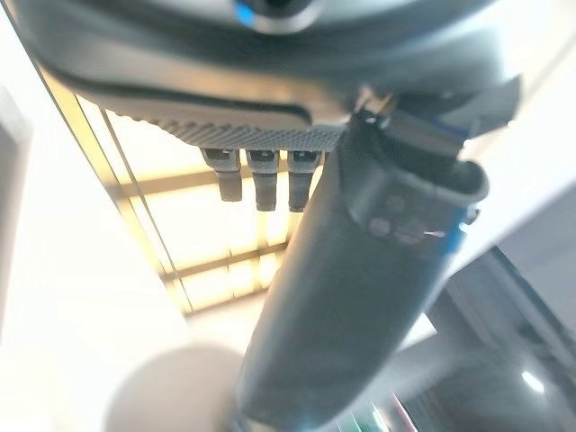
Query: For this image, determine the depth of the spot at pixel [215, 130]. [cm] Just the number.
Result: 7.0
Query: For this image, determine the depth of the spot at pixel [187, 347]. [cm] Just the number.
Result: 16.1
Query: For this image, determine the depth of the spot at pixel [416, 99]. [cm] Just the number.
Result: 5.2
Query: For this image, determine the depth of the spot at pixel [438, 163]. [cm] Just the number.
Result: 5.3
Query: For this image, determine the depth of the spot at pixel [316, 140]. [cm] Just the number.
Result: 8.0
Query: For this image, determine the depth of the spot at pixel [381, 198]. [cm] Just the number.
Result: 5.2
